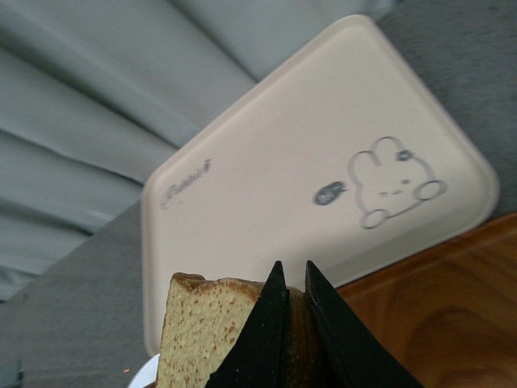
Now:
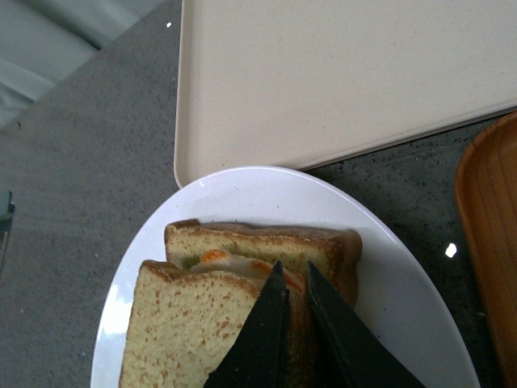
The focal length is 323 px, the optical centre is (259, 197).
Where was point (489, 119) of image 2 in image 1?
hidden
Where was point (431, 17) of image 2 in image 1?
[269, 246]
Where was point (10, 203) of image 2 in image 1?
[18, 371]
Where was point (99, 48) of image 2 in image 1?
[91, 234]
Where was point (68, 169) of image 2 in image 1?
[69, 336]
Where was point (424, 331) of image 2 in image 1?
out of view
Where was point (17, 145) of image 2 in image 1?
[24, 314]
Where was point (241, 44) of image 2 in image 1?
[181, 248]
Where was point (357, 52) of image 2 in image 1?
[239, 263]
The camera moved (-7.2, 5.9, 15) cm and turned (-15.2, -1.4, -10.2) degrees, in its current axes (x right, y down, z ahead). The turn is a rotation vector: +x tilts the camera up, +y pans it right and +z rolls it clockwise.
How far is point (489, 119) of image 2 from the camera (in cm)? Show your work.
Match in image 1: hidden, so can't triangulate
Depth ≈ 13.9 cm
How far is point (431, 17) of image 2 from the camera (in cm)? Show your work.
Match in image 1: (269, 246)
Lens distortion: small
Without the rotation = (269, 246) rotated by (15.2, 1.4, 10.2) degrees = (276, 162)
Disparity in x = 276 - 431 = -155 px
Pixels from centre = 276 - 259 = 17 px
Depth = (focal length × move right - pixels from centre × move ahead) / disparity = (323 × (-7.2) - 17 × 15) / (-155) = (-2325.6 - 255) / (-155) = -2580.6 / (-155) = 16.6 cm
